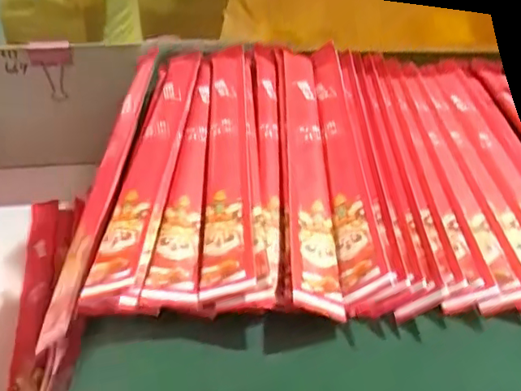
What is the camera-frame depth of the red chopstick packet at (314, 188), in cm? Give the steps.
Edges: (284, 51), (319, 313)
Physical size across the view ≈ 17.8 cm
Apparent size = √((319 - 284)² + (313 - 51)²) = 264 px
Focal length ≈ 560 px
Depth = focal length × physical size / apparent size = 560 × 17.8 / 264 = 37.8 cm
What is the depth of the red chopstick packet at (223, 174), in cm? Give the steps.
Edges: (226, 49), (226, 297)
Physical size across the view ≈ 17.4 cm
Apparent size = 297 - 49 = 248 px
Depth = focal length × physical size / apparent size = 560 × 17.4 / 248 = 39.3 cm
